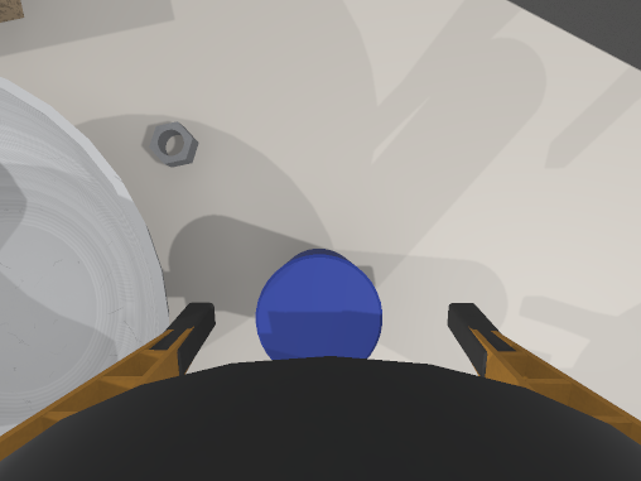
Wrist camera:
Relative to the cylinder @ (318, 308), how far back does point (574, 85) sit?
1: 3.4 cm
2: 5.8 cm
3: 9.8 cm
2
Roughly how far is the cylinder @ (318, 308) from the nut @ (163, 139) in the actual scene?
1: 2.5 cm
2: 5.1 cm
3: 10.5 cm
3
the camera and point (348, 8) less than 7 cm apart?
1: Yes
2: No
2
